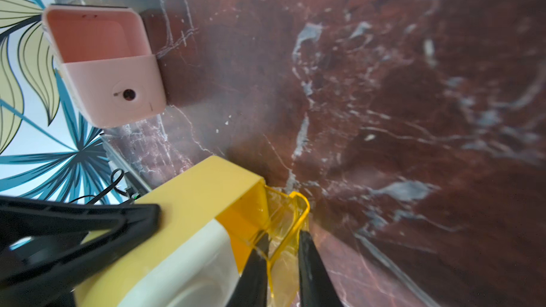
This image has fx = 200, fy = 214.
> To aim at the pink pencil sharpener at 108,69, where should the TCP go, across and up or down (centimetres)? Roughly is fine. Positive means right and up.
[-12, +6]
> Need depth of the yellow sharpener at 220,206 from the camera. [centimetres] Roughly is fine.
10
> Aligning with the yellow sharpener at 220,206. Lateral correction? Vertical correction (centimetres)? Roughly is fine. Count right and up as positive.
[-3, +1]
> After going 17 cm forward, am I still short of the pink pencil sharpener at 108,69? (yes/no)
No.
